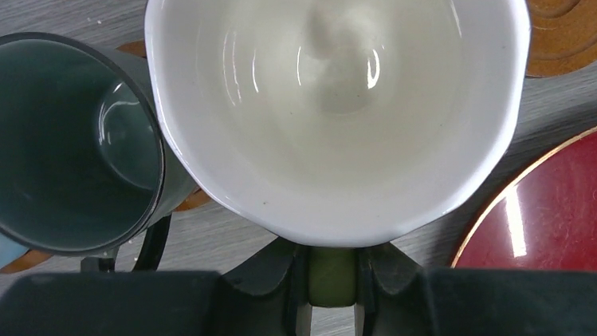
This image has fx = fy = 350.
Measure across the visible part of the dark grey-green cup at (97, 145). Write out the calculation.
True span ≈ 8.4 cm
Edge pixels: (97, 48), (97, 252)
Span in the image = 252 - 48 = 204 px
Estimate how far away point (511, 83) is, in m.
0.074
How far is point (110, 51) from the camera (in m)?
0.137
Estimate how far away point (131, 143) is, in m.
0.217
